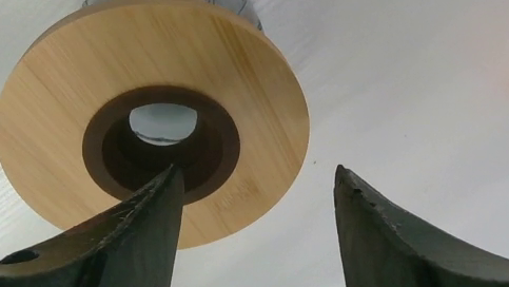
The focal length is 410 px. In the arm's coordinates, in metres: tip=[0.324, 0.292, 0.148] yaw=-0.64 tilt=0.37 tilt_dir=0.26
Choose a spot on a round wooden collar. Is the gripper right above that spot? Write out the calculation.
Round wooden collar: at (120, 55)
Going straight down, the gripper lands at: (246, 138)
Gap right in the image: about -0.043 m
Gap up in the image: about 0.041 m
Image right, in the arm's axes = (cos(yaw), sin(yaw)) = (cos(-0.64), sin(-0.64)) = (0.802, -0.597)
Image up, in the arm's axes = (-sin(yaw), cos(yaw)) = (0.597, 0.802)
Move = gap right * image right + gap up * image up = -0.043 * (0.802, -0.597) + 0.041 * (0.597, 0.802) = (-0.010, 0.059) m
Goal = tip + move = (0.324, 0.292) + (-0.010, 0.059) = (0.314, 0.351) m
Length of the move = sqrt((-0.010)^2 + 0.059^2) = 0.060 m
Lined up (within 0.02 m)? 0.060 >= 0.02, so no
